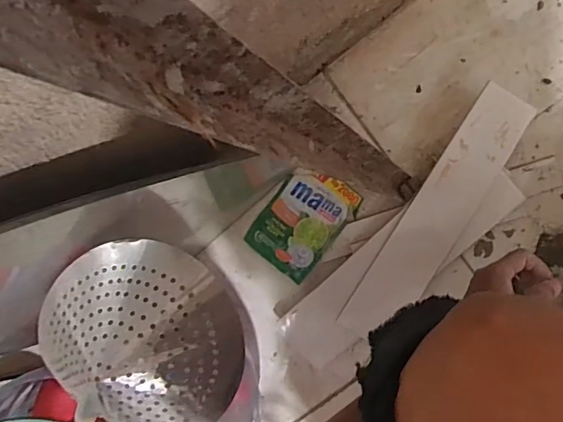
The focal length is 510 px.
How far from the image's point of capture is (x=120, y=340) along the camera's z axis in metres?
0.426

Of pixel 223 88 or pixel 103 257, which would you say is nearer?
pixel 223 88

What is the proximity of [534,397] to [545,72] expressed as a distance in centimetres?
48.8

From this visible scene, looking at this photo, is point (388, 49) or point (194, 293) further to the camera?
point (388, 49)

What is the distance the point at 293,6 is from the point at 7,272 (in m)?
0.385

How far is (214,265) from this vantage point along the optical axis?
71.5cm

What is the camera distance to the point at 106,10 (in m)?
0.133

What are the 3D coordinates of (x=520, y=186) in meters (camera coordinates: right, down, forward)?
(0.298, -0.031, 0.602)

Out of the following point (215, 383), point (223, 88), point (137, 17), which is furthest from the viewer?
point (215, 383)

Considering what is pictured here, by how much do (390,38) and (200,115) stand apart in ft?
1.676

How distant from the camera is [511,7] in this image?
584 mm

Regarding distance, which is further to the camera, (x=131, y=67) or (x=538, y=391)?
(x=538, y=391)

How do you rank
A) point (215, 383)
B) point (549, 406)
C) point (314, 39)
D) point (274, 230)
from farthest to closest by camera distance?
point (274, 230) → point (314, 39) → point (215, 383) → point (549, 406)

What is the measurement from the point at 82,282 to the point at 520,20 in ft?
1.798

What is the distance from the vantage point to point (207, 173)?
722 mm

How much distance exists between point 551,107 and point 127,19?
584 millimetres

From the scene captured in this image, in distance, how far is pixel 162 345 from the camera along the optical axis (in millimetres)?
426

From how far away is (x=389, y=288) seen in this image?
63.7 centimetres

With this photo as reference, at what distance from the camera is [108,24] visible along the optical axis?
138 millimetres

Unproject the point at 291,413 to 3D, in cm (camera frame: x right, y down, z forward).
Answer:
(1.7, 28.3, 72.4)

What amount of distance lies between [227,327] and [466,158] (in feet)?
1.101

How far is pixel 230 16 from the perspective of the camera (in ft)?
1.329

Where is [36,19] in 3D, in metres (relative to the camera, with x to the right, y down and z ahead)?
(-0.051, -0.041, 0.120)
